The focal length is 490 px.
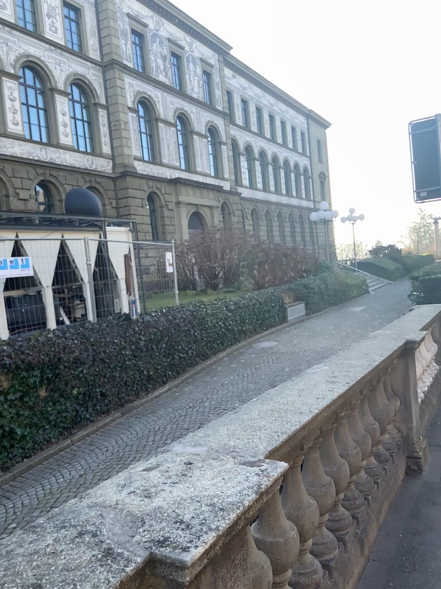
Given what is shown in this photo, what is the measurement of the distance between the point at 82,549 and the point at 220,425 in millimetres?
772

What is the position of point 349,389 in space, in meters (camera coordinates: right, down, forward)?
(0.59, 0.46, 2.22)

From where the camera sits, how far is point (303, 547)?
2.10 metres

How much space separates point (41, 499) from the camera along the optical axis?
1232 millimetres

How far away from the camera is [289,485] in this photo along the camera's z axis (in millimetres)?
2045

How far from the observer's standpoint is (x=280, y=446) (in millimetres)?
1761

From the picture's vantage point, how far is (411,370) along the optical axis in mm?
3910

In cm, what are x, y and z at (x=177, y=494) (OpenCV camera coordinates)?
(-10, 49, 117)

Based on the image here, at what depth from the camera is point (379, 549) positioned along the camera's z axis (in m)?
2.80

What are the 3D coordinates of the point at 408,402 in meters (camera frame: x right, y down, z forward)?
(1.49, 0.90, 3.86)

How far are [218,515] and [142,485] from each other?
248 mm

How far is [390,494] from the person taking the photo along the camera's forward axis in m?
3.27

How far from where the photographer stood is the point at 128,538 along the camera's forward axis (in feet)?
3.29

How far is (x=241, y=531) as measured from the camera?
1.31m
